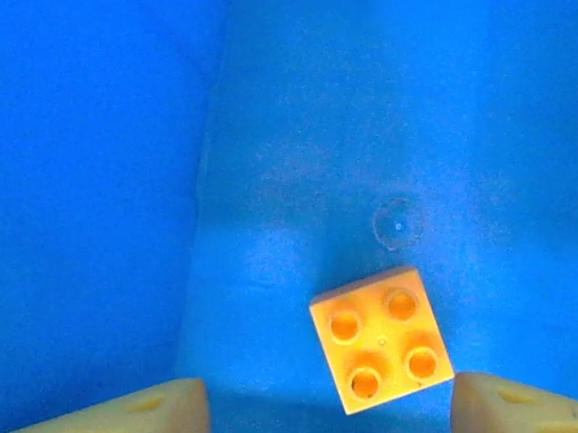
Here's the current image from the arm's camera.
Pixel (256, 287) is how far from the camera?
Approximately 15.8 cm.

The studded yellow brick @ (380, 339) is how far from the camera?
Approximately 13.2 cm.

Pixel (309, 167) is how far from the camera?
Approximately 15.8 cm.

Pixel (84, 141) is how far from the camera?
Approximately 9.6 cm.

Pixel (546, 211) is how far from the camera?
Approximately 15.1 cm.

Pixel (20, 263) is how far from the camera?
Approximately 8.2 cm.

